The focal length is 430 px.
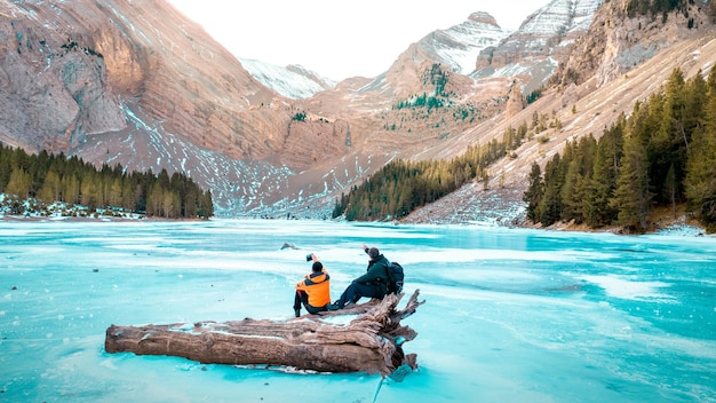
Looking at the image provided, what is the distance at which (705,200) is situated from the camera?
1633 inches

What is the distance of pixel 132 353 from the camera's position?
8.62 metres

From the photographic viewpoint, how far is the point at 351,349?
784 centimetres

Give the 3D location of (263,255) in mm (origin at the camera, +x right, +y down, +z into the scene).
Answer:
(-6613, 3807, 30359)

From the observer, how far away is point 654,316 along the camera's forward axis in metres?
12.3

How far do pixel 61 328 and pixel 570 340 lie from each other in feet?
39.0

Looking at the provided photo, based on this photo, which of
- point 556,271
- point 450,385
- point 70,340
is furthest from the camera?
point 556,271

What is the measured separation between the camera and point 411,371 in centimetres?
789

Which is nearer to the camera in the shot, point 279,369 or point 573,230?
point 279,369

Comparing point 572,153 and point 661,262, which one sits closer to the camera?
point 661,262

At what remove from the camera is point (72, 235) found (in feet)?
163

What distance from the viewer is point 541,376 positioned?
7.59 metres

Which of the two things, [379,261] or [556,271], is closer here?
[379,261]

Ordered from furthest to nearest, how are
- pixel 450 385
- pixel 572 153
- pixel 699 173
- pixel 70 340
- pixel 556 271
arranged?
pixel 572 153 > pixel 699 173 > pixel 556 271 > pixel 70 340 > pixel 450 385

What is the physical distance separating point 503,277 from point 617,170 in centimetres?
4461

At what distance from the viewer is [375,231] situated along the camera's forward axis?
75.9 m

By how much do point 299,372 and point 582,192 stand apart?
63751 mm

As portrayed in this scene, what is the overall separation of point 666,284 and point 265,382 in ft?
59.3

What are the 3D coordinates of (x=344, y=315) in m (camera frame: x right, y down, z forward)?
(-0.27, 2.37, 9.03)

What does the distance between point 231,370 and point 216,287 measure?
909 cm

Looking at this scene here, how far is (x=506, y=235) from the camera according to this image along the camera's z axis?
61812 mm

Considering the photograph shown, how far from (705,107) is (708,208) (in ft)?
38.6

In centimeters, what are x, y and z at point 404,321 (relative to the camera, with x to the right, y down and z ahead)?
(129, 332, 1202)
